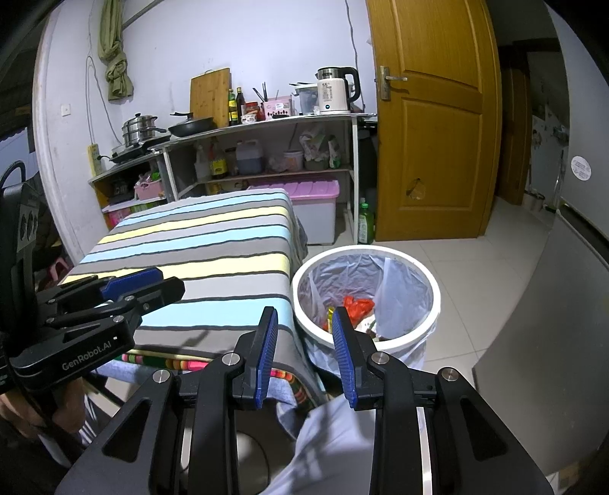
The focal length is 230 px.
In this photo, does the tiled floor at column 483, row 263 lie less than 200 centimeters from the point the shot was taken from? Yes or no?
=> Yes.
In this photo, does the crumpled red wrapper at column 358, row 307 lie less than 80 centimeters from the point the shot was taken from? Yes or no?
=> Yes.
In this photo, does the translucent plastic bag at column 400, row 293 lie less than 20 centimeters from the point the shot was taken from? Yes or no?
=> No.
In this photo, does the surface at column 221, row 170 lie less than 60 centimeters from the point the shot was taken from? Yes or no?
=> No.
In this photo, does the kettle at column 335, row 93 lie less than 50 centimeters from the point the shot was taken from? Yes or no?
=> No.
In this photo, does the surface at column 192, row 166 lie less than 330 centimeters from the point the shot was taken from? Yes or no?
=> Yes.
